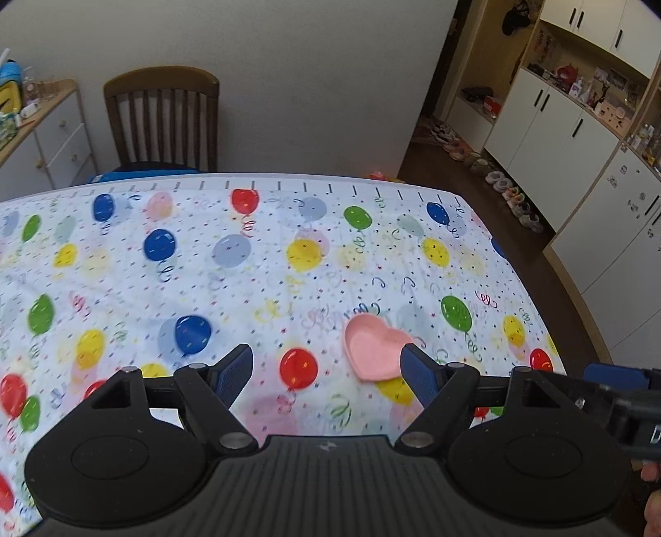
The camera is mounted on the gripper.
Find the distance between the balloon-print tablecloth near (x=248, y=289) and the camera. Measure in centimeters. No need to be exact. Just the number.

32

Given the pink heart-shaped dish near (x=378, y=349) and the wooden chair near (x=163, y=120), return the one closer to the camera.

pink heart-shaped dish

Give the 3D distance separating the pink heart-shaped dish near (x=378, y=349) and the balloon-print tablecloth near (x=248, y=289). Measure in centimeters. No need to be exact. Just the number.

15

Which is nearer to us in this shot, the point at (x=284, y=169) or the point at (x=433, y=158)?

point at (x=284, y=169)

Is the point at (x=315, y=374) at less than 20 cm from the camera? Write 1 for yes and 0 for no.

0

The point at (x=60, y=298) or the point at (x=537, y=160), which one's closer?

point at (x=60, y=298)

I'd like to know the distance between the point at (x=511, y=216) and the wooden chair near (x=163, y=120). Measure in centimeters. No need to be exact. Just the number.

217

